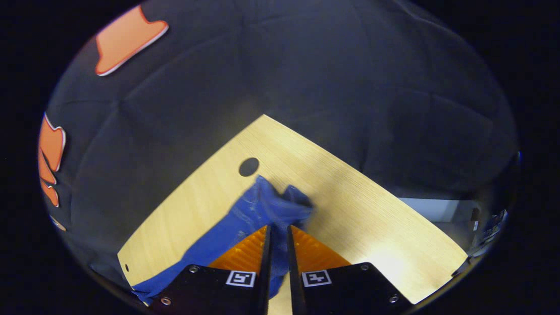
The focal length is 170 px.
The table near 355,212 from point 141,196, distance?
Approx. 498 millimeters.
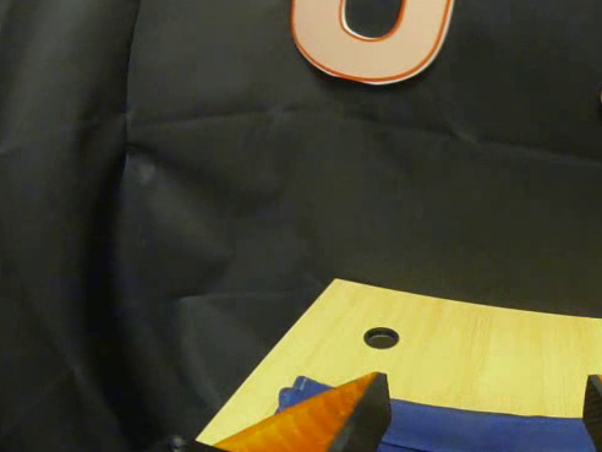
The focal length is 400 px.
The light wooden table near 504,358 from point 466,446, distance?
Approx. 197 millimeters.
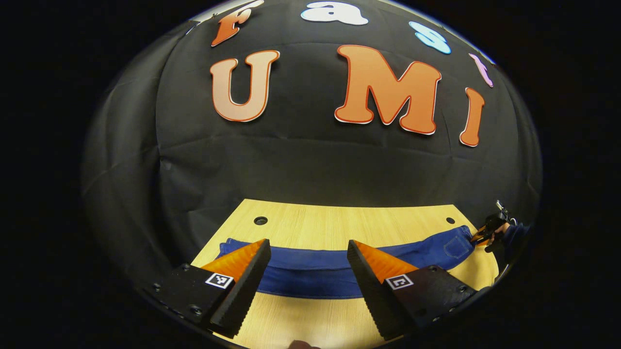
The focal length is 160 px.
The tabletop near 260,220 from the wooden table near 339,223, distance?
Approx. 312 millimeters.
